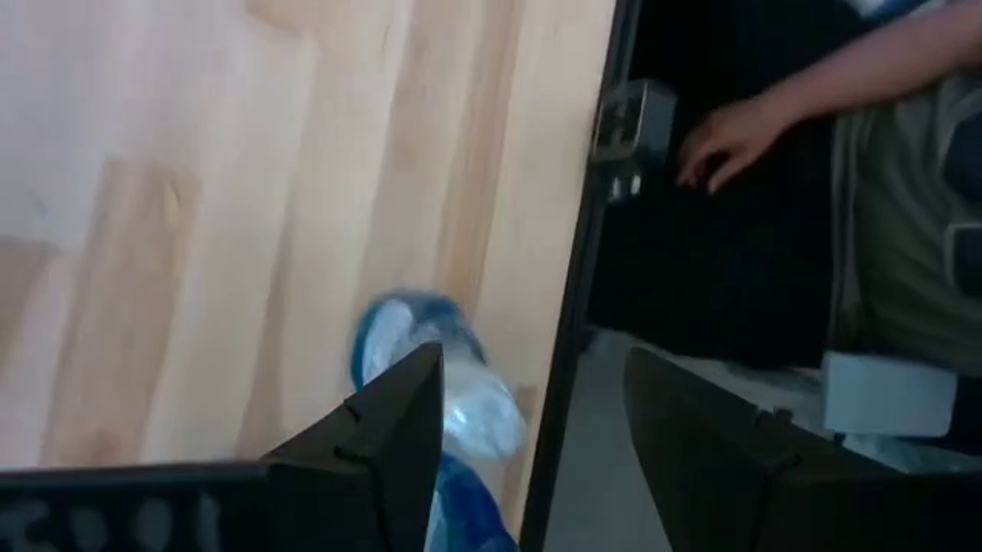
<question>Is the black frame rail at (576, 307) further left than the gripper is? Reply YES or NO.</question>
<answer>NO</answer>
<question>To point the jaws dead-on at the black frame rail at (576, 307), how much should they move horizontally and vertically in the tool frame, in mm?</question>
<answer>right: 51 mm, down: 96 mm</answer>
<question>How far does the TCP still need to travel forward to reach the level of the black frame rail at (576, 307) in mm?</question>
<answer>255 mm</answer>
